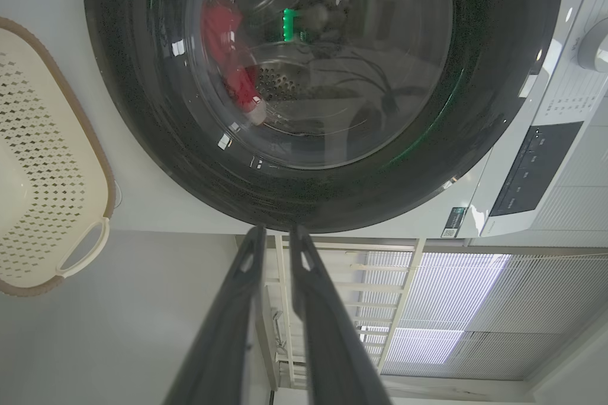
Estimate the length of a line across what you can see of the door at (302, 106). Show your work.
Physical size ≈ 46.2 cm
Opposite edges: (116, 106), (519, 106)
Size in pixels = 519 - 116 = 403 px
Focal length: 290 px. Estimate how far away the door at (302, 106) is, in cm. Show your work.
Distance = focal length * physical size / size in pixels = 290 * 46.2 / 403 = 33.2 cm
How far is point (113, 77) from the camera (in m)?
0.34
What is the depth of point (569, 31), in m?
0.29
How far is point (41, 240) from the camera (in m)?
0.40
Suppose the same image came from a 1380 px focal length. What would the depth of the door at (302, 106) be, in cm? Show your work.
Distance = focal length * physical size / size in pixels = 1380 * 46.2 / 403 = 158.2 cm
